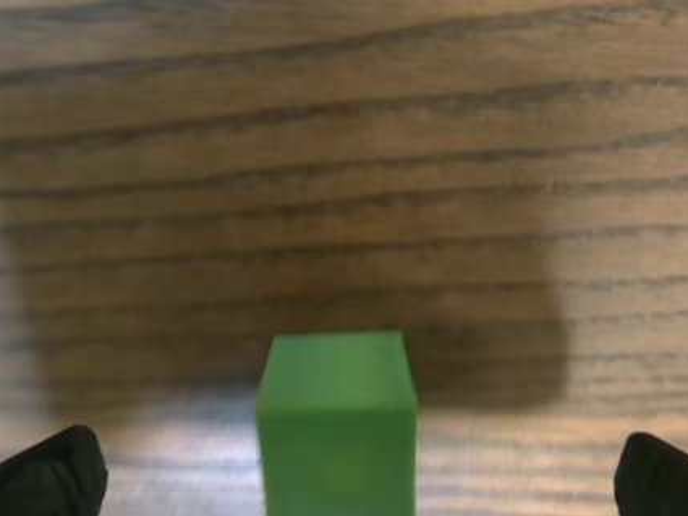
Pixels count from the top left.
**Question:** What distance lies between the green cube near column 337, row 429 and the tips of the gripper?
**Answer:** 16 mm

